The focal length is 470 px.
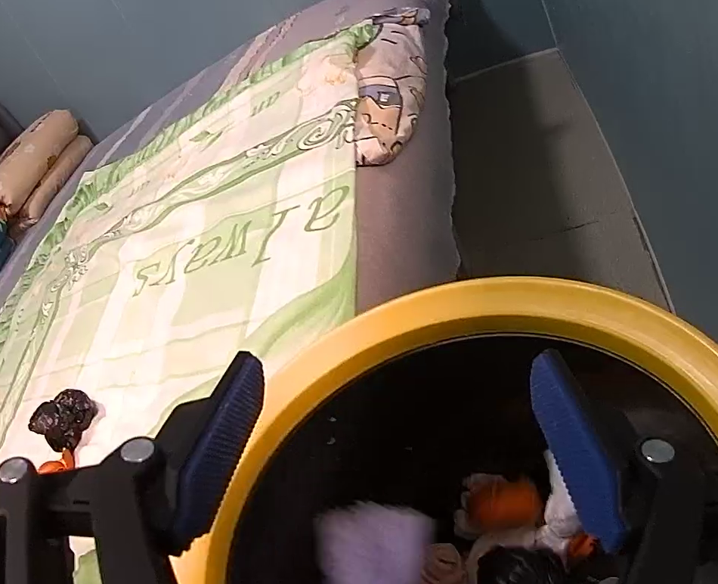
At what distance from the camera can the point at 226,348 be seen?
0.405 meters

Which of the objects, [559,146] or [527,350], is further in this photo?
[559,146]

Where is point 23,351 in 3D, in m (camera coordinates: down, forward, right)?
(0.138, 0.738, -0.661)

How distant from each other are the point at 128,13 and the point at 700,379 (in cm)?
208.1

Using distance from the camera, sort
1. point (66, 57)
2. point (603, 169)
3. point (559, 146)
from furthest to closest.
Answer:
point (66, 57) > point (559, 146) > point (603, 169)

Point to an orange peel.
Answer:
(500,502)

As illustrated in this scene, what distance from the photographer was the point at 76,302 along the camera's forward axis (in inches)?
27.57

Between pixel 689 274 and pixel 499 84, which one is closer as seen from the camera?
pixel 689 274

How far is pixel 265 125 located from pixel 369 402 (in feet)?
1.900

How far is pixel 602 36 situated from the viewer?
0.644 meters

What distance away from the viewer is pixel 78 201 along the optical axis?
1146 millimetres

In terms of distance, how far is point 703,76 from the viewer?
0.973ft

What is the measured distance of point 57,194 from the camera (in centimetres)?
172.2

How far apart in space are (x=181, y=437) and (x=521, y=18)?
1.670 meters

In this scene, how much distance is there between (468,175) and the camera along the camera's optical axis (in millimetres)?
1169

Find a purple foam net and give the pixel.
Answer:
(372, 583)

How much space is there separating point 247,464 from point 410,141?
46.1 centimetres

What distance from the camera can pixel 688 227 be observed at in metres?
0.494

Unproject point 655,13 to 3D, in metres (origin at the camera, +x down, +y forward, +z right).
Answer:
(-0.285, 0.349, 0.310)
